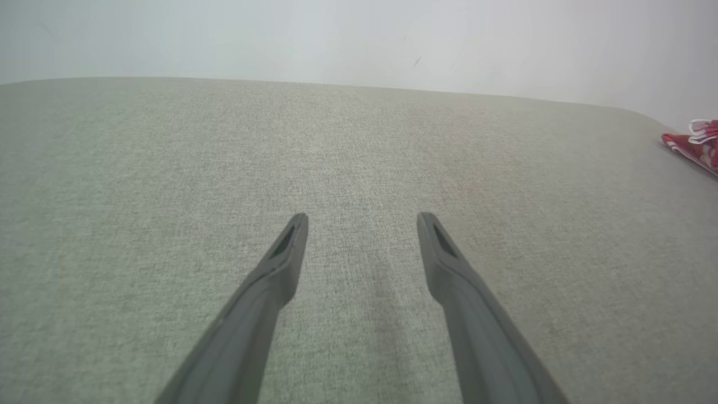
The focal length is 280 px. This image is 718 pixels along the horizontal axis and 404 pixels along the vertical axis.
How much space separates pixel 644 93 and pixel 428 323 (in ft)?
3.088

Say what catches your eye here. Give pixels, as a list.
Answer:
- garment [695,145]

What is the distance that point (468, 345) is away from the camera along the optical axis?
0.208ft

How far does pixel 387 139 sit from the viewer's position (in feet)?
0.766

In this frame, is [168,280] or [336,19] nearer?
[168,280]

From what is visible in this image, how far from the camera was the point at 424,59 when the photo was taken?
0.510 m

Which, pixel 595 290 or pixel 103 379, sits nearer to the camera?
pixel 103 379

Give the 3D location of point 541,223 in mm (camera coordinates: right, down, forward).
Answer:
(125, 7, 184)

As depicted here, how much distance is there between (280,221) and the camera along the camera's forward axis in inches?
6.12

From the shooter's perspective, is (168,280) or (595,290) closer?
(168,280)

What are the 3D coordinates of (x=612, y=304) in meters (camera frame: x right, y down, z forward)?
(0.146, 0.054, 0.150)

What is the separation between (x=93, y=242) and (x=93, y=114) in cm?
16.1

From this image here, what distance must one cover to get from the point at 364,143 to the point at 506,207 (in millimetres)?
118

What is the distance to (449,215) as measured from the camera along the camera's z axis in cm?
17.6

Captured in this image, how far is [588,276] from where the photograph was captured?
0.160 m

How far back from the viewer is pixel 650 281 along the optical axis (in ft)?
0.539

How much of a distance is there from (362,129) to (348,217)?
0.109 meters

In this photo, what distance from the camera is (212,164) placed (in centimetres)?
18.2
